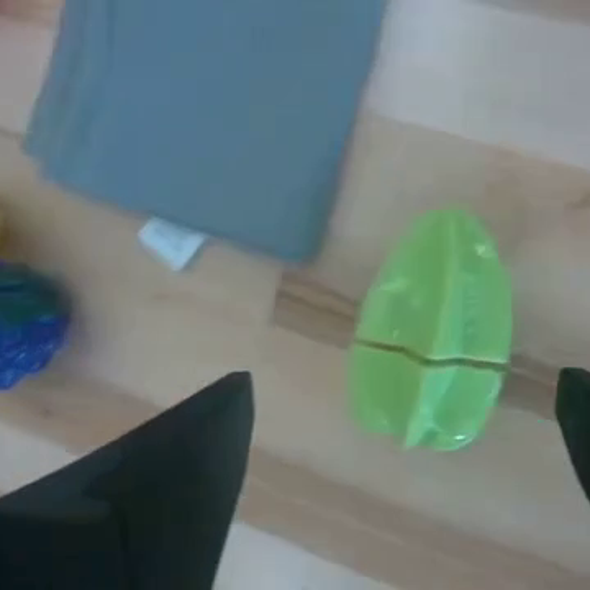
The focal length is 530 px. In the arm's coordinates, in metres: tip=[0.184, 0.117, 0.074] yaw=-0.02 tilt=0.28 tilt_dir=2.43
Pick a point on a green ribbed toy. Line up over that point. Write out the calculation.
Green ribbed toy: at (428, 358)
Spot straight below the gripper: (430, 326)
Gap right in the picture ≈ -0.001 m
Gap up in the picture ≈ -0.010 m
Picture right, in the arm's axes = (cos(yaw), sin(yaw)) = (cos(-0.02), sin(-0.02)) = (1.000, -0.020)
Picture up, in the arm's axes = (-sin(yaw), cos(yaw)) = (0.020, 1.000)
Move = gap right · picture right + gap up · picture up = -0.001 · (1.000, -0.020) + (-0.010) · (0.020, 1.000) = (-0.001, -0.010) m
Target = tip + move = (0.184, 0.117) + (-0.001, -0.010) = (0.183, 0.107) m
Distance to move = √((-0.001)² + (-0.010)²) = 0.010 m
Lined up already (within 0.02 m)? 0.010 < 0.02, so yes
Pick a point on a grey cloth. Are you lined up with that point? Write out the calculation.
Grey cloth: at (195, 113)
Spot straight below the gripper: (430, 326)
Gap right in the picture ≈ -0.088 m
Gap up in the picture ≈ 0.068 m
Picture right, in the arm's axes = (cos(yaw), sin(yaw)) = (cos(-0.02), sin(-0.02)) = (1.000, -0.020)
Picture up, in the arm's axes = (-sin(yaw), cos(yaw)) = (0.020, 1.000)
Move = gap right · picture right + gap up · picture up = -0.088 · (1.000, -0.020) + 0.068 · (0.020, 1.000) = (-0.087, 0.070) m
Target = tip + move = (0.184, 0.117) + (-0.087, 0.070) = (0.097, 0.187) m
Distance to move = √((-0.087)² + 0.070²) = 0.112 m
Lined up (within 0.02 m)? 0.112 ≥ 0.02, so no
